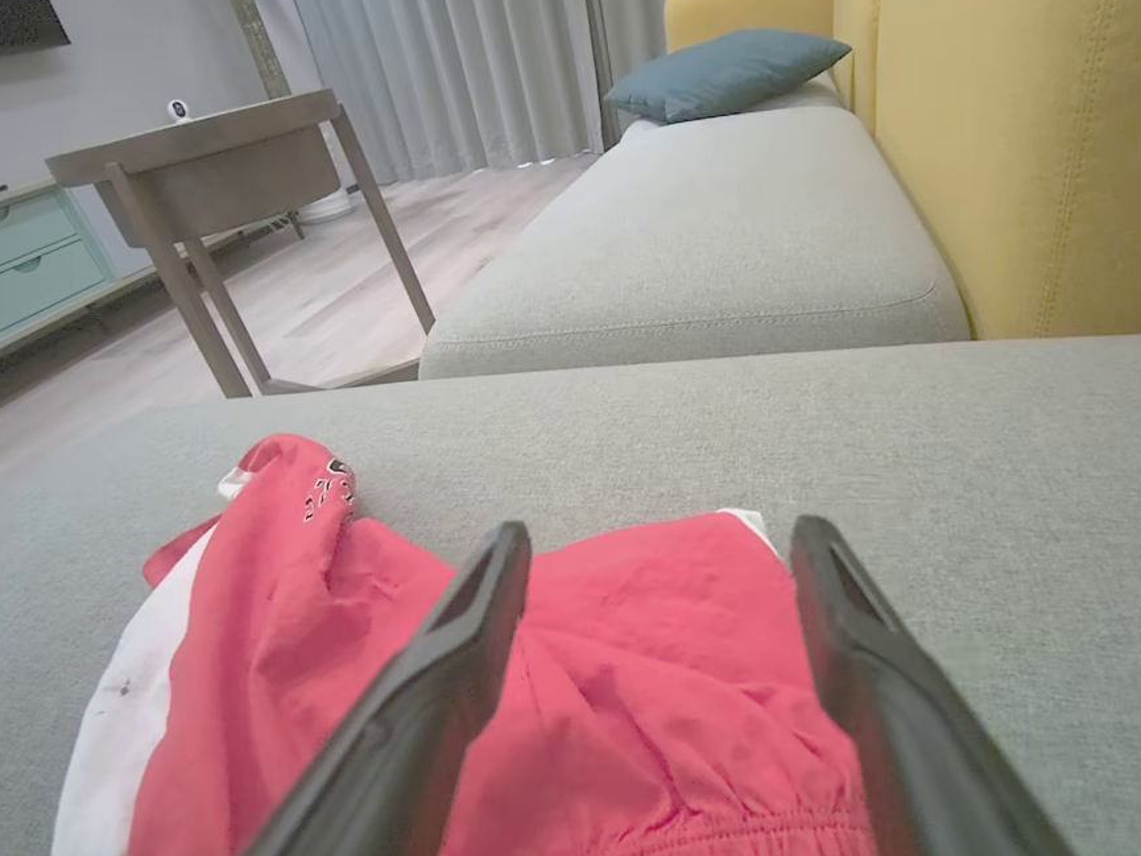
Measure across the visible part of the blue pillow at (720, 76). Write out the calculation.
Physical size ≈ 51.8 cm
Edges: (624, 109), (830, 39)
Size in the image = √((830 - 624)² + (109 - 39)²) = 218 px
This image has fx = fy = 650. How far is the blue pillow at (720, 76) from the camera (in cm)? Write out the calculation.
Depth = focal length × physical size / size in the image = 650 × 51.8 / 218 = 154.4 cm
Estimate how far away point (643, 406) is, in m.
0.391
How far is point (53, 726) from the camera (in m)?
0.261
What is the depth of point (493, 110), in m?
3.485
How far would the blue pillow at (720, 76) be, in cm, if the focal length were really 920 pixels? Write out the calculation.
Depth = focal length × physical size / size in the image = 920 × 51.8 / 218 = 218.6 cm
